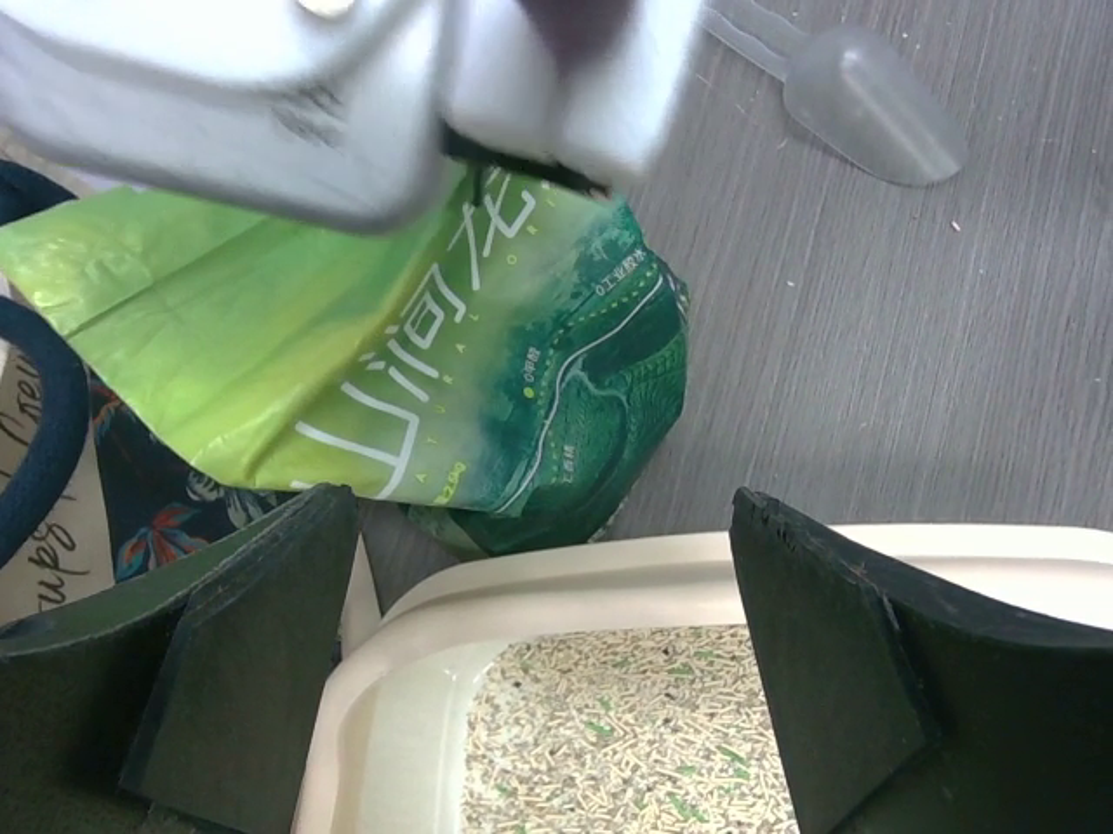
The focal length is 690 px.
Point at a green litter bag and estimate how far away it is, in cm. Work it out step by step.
Location: (473, 365)
Endpoints: (107, 382), (685, 352)
Size in pixels = sqrt((685 - 107)^2 + (382 - 352)^2) = 579 px
Physical size: about 22.2 cm
Distance from the camera = focal length * physical size / size in pixels = 690 * 22.2 / 579 = 26.5 cm
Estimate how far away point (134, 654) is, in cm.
6.9
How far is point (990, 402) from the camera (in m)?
0.347
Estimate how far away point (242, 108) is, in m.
0.056
